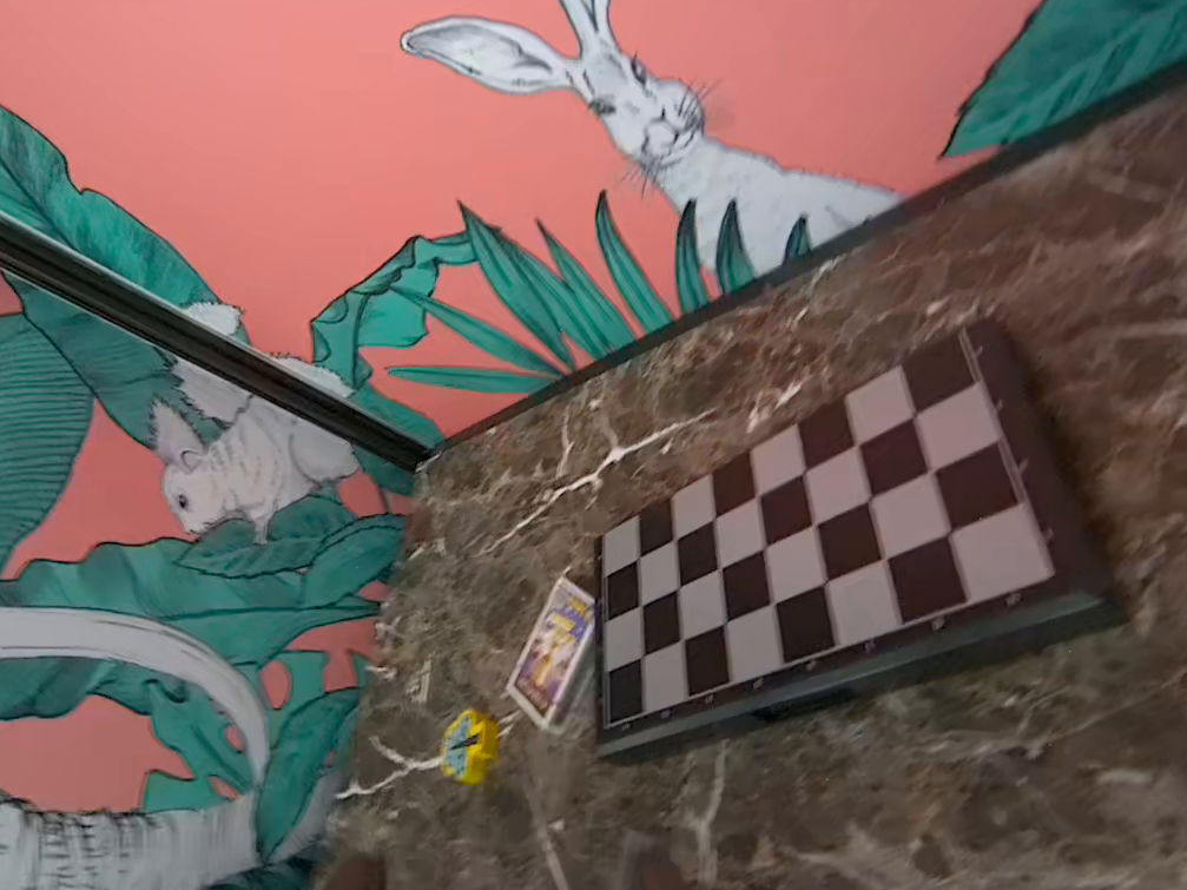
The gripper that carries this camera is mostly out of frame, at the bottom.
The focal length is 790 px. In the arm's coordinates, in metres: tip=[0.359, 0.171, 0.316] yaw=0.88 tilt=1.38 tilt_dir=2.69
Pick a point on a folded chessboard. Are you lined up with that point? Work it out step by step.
Folded chessboard: pixel (836, 546)
Where the gripper would land if lowered vertically: below the picture
Error right in the picture: about -0.067 m
Error up in the picture: about 0.219 m
Picture right, in the arm's axes = (cos(yaw), sin(yaw)) = (cos(0.88), sin(0.88)) = (0.637, 0.771)
Picture up, in the arm's axes = (-sin(yaw), cos(yaw)) = (-0.771, 0.637)
Move = error right * picture right + error up * picture up = -0.067 * (0.637, 0.771) + 0.219 * (-0.771, 0.637) = (-0.212, 0.088) m
Target = tip + move = (0.359, 0.171) + (-0.212, 0.088) = (0.147, 0.259) m
Length of the move = sqrt((-0.212)^2 + 0.088^2) = 0.230 m
Lined up (within 0.02 m)? 0.230 >= 0.02, so no
